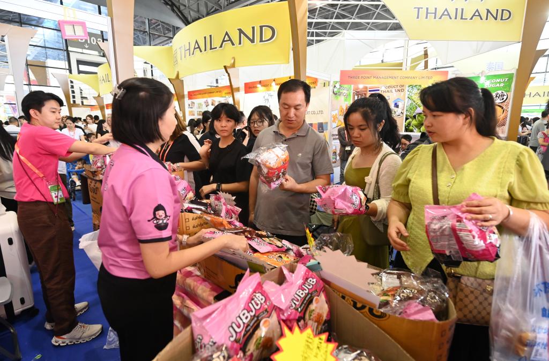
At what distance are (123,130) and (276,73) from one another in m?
8.25

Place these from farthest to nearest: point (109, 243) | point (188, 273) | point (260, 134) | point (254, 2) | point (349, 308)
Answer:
point (254, 2) → point (260, 134) → point (188, 273) → point (109, 243) → point (349, 308)

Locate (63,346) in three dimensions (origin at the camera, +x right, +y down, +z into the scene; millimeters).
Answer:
(-1603, 1261, 2227)

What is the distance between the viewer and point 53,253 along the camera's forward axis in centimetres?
208

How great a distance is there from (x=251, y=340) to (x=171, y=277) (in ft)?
1.75

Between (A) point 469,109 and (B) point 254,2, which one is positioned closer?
(A) point 469,109

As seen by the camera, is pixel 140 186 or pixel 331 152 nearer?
pixel 140 186

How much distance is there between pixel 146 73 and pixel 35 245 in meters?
13.7

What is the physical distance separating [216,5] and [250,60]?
1286 centimetres

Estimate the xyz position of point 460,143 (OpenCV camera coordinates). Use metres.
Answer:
(0.74, -0.15, 1.17)

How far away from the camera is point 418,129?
238 inches

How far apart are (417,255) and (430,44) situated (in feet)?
39.7

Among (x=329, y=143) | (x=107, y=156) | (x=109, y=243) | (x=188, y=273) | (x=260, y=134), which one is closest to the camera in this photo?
(x=109, y=243)

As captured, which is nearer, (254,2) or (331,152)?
(331,152)

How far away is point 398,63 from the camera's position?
14.4 m

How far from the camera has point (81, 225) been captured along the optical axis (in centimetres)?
496

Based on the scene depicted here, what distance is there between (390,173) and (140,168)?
1291mm

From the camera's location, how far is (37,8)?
8383mm

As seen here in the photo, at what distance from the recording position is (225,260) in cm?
121

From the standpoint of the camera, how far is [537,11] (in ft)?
10.5

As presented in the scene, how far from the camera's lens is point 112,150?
2.10 metres

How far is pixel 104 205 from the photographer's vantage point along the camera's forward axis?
1.01 meters

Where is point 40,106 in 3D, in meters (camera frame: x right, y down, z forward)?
(-1.66, -0.52, 2.08)
